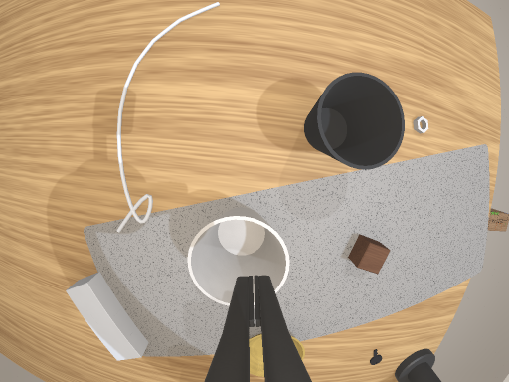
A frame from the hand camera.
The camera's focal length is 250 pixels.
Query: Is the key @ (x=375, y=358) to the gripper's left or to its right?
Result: Right, that's it.
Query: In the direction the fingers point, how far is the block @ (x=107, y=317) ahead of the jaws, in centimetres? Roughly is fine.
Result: Estimated 11 centimetres.
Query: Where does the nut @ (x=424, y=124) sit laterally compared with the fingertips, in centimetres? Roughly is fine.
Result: My estimate is 23 centimetres to the right.
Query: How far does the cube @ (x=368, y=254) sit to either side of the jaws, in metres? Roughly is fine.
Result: Approximately 0.14 metres to the right.
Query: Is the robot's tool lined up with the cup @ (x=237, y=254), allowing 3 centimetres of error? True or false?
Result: false
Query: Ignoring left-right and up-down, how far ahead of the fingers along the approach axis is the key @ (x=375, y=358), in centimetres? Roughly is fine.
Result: About 14 centimetres along the axis.
